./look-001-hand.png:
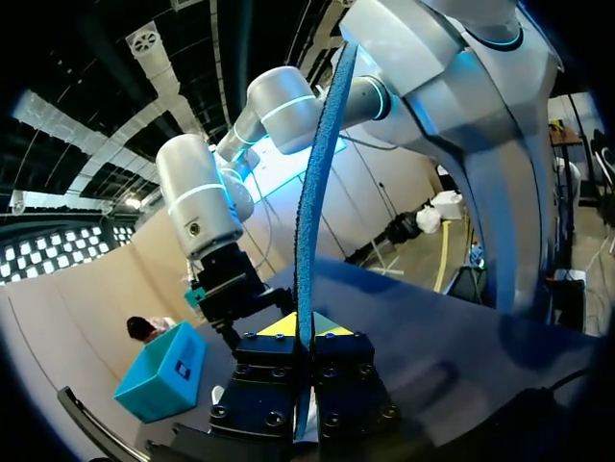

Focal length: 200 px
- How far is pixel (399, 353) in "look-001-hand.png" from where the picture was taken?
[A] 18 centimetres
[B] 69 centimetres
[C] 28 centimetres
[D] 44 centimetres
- [C] 28 centimetres
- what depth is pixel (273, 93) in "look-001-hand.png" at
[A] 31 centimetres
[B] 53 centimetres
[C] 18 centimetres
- [A] 31 centimetres
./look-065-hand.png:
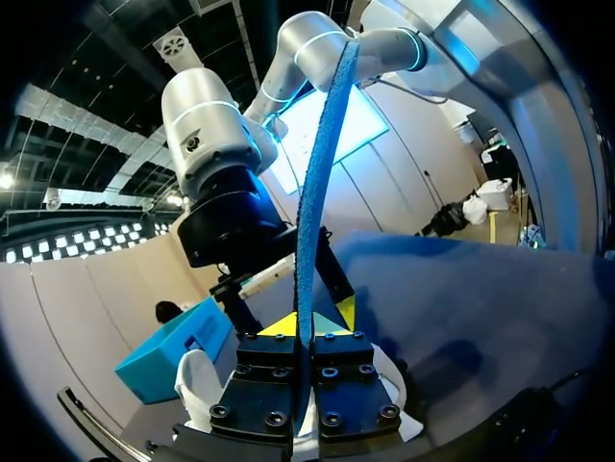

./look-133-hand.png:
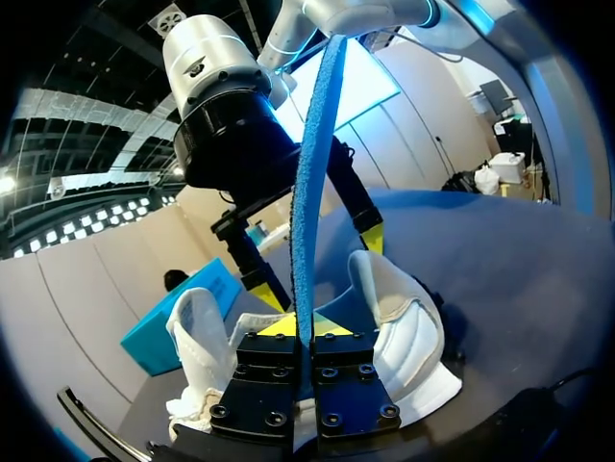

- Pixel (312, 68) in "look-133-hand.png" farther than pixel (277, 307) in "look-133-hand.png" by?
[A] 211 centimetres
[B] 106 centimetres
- [B] 106 centimetres
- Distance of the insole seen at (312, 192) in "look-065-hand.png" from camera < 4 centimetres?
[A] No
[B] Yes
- [A] No
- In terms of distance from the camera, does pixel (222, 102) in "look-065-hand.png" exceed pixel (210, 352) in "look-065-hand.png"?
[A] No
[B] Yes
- [A] No
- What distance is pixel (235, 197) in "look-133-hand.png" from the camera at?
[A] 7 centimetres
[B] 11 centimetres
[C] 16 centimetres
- [C] 16 centimetres
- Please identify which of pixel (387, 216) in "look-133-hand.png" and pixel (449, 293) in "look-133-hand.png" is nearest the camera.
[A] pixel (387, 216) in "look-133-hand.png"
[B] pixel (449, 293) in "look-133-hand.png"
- [B] pixel (449, 293) in "look-133-hand.png"
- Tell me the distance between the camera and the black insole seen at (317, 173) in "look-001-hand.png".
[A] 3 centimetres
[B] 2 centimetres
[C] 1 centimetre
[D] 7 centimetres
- [D] 7 centimetres
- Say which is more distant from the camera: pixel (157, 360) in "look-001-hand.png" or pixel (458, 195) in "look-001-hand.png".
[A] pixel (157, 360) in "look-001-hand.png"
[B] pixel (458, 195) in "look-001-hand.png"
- [B] pixel (458, 195) in "look-001-hand.png"
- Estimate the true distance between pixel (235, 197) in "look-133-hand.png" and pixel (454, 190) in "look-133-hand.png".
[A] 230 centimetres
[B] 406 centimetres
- [A] 230 centimetres
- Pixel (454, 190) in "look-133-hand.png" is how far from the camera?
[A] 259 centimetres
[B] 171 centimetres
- [B] 171 centimetres
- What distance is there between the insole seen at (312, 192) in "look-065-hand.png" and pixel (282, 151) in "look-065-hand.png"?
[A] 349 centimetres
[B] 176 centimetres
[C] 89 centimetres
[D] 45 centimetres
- [B] 176 centimetres
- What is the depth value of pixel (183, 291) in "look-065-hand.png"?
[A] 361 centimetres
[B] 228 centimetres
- [B] 228 centimetres
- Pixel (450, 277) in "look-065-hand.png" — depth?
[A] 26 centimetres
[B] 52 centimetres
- [A] 26 centimetres
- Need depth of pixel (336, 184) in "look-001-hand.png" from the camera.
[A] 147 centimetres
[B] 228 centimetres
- [B] 228 centimetres
